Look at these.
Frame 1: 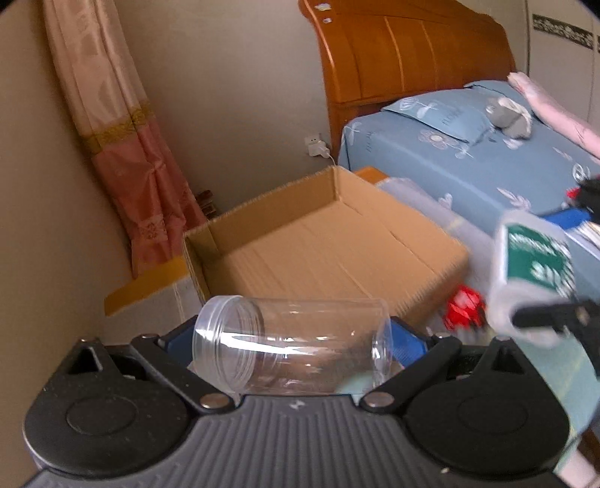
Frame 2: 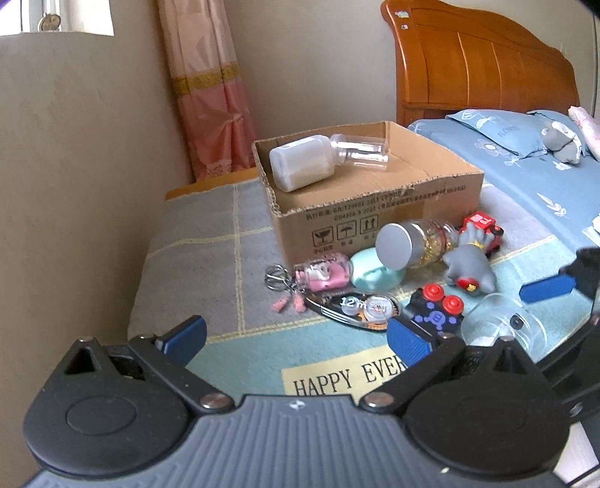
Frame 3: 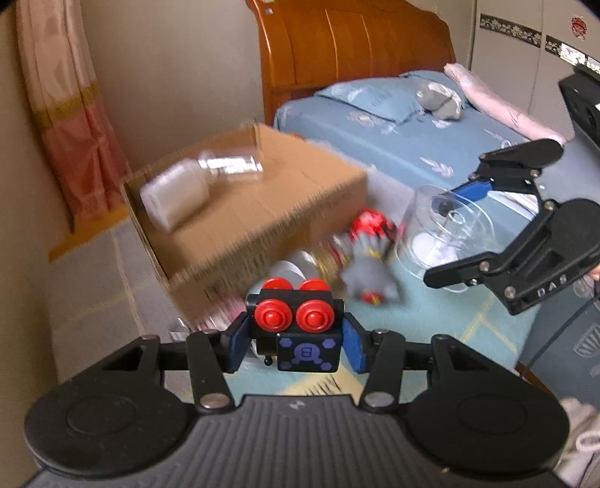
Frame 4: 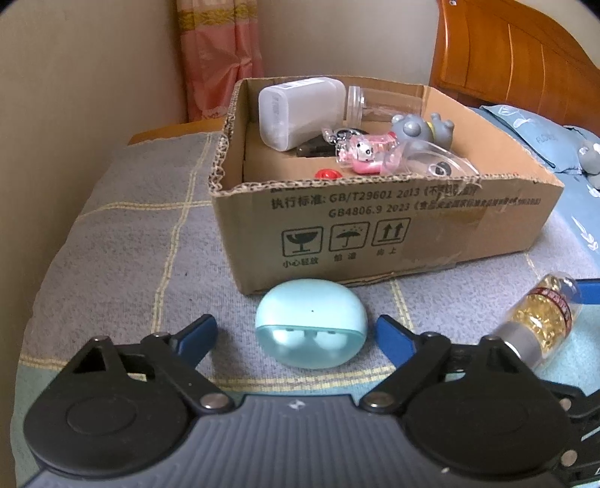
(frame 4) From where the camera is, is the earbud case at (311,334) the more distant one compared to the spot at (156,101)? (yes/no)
No

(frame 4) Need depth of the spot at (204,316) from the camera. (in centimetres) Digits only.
13.5

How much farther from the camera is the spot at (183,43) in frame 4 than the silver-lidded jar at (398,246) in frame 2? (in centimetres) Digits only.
34.9

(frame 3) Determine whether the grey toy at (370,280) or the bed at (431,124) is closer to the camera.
grey toy

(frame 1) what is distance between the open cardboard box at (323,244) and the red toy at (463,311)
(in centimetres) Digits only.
20.3

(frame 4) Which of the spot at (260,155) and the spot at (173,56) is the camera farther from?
spot at (173,56)

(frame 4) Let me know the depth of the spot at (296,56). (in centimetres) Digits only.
89.6

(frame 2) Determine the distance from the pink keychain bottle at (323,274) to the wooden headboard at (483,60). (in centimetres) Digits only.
149.0

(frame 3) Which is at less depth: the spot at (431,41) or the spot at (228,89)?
spot at (228,89)

